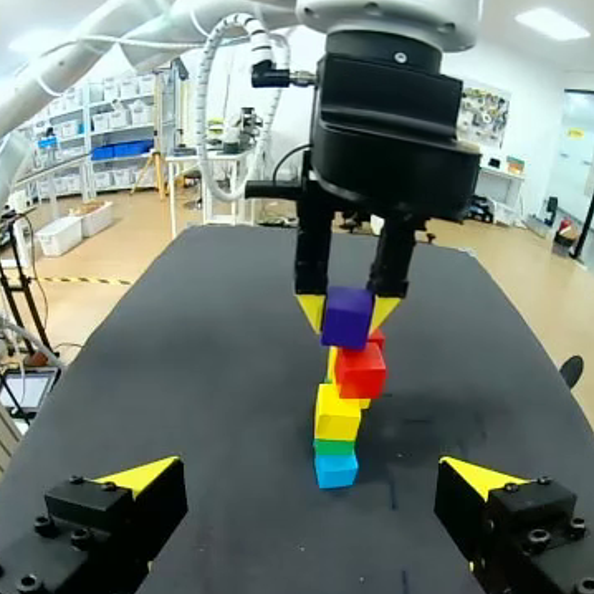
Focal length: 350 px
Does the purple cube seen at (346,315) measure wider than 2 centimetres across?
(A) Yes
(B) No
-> (A)
